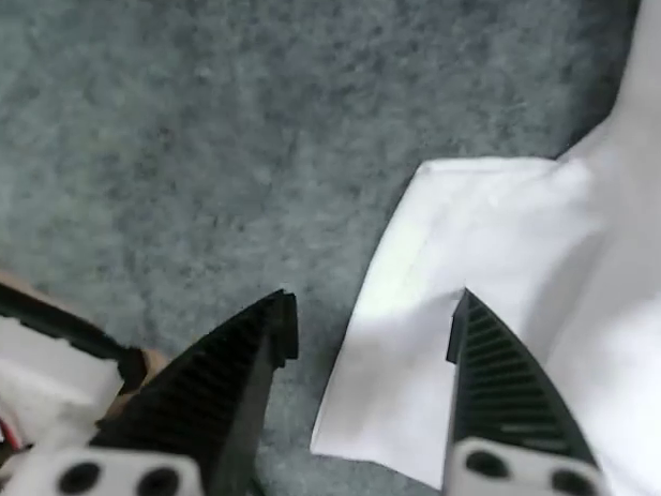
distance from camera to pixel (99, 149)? Depth: 11.5 centimeters.
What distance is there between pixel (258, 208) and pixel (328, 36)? I get 4.3 centimeters.
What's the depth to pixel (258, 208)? The depth is 11.9 centimeters.
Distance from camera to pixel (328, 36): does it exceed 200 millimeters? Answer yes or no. no
